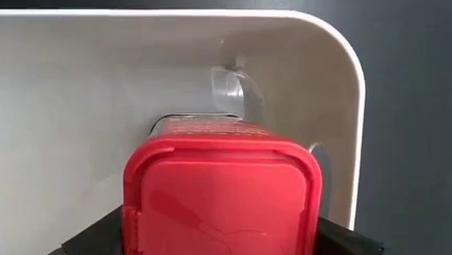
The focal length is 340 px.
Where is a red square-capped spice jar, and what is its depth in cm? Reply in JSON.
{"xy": [220, 207], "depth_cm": 7.7}
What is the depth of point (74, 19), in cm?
8.9
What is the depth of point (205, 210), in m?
0.077
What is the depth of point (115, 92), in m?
0.175
